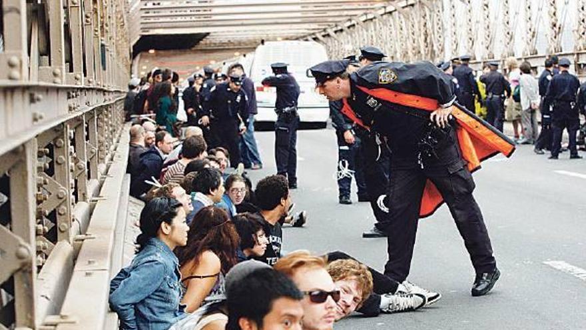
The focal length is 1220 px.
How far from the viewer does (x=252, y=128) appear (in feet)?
70.0

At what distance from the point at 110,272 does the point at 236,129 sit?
14376mm

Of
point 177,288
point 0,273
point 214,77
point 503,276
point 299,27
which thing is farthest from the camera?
point 299,27

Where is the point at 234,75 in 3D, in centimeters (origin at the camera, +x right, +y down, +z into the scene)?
(-97, -146, 2006)

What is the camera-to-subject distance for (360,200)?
1532 centimetres

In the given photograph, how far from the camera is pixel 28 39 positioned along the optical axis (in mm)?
5445

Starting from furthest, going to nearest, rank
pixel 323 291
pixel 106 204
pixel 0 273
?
pixel 106 204, pixel 323 291, pixel 0 273

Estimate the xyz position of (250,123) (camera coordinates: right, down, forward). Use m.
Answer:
(-0.75, -0.72, 21.47)

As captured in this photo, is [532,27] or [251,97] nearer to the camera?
[251,97]

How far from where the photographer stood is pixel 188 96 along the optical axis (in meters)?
26.6

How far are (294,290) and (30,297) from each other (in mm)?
867

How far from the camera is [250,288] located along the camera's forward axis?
148 inches

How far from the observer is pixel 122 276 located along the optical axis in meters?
6.17

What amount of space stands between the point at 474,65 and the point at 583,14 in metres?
8.02

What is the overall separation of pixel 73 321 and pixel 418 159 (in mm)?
4797

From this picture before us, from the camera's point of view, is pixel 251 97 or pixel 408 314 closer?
pixel 408 314

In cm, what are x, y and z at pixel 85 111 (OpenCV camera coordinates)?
(-121, -31, 713)

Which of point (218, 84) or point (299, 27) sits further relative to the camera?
point (299, 27)

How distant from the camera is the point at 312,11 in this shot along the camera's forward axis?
4544 cm

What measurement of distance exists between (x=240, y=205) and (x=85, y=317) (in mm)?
5431

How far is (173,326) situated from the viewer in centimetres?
516

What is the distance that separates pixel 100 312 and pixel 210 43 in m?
55.0

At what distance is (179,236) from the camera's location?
651 cm
